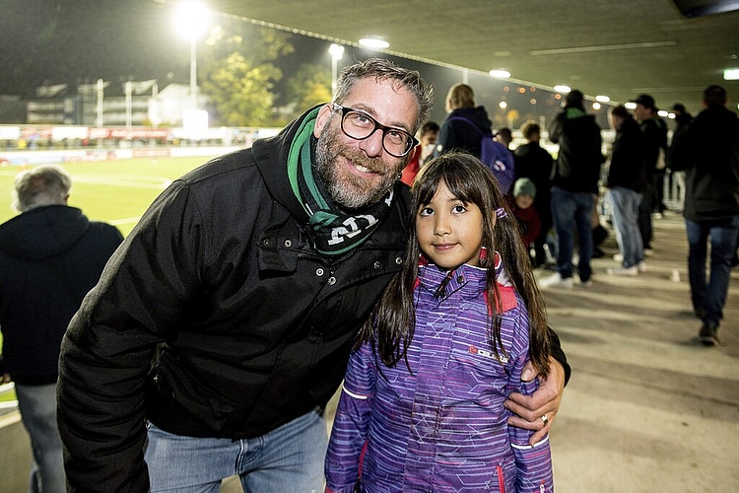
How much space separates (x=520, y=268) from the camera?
214 cm

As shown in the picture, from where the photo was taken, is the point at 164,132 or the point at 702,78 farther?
the point at 702,78

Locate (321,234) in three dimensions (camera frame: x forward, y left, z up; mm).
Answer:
(1750, 140, 36)

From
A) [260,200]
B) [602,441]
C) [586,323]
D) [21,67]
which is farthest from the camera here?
[586,323]

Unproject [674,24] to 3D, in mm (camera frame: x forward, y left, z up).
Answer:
(6359, -3244, 2363)

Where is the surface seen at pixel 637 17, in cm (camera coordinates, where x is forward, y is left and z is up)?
(595, -266, 228)

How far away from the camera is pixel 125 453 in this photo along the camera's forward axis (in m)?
1.68

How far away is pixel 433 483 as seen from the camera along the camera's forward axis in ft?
6.30

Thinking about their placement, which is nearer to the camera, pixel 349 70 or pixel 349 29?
pixel 349 70

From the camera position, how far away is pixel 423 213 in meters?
2.09

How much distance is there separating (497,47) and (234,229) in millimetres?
7056

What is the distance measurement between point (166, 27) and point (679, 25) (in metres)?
5.39

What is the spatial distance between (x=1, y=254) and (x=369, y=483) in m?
2.15

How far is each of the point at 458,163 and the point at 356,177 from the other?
1.63ft

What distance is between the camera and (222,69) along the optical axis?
4.53 metres

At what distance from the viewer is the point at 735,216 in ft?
18.1

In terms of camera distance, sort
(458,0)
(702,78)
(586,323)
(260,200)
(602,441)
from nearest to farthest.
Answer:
(260,200) → (602,441) → (458,0) → (586,323) → (702,78)

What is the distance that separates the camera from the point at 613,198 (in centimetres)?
829

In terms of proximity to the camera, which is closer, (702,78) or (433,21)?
(433,21)

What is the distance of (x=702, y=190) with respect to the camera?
18.4 feet

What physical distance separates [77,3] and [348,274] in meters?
2.46

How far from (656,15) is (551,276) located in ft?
12.4

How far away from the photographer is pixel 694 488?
11.0ft
